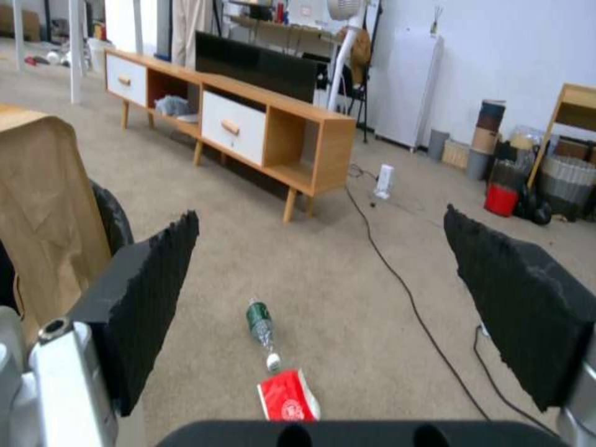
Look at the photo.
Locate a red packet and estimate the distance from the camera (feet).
[287, 398], 2.1 feet
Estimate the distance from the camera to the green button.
I can't see the green button here.
